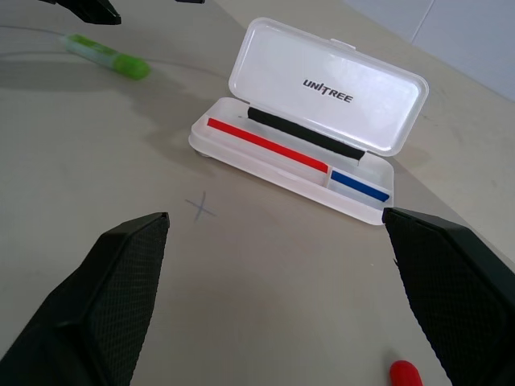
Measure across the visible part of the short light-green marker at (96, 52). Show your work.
Actual size ≈ 11.0 cm
Edge pixels: (64, 40), (148, 73)
Size in the image = sqrt((148 - 64)^2 + (73 - 40)^2) = 90 px
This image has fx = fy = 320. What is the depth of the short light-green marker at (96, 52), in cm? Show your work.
Depth = focal length * actual size / size in the image = 320 * 11.0 / 90 = 39.1 cm
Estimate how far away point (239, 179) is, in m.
0.293
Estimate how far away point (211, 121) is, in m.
0.302
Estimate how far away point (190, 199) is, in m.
0.268
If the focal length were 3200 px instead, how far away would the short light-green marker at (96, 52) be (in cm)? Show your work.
Depth = focal length * actual size / size in the image = 3200 * 11.0 / 90 = 391.1 cm
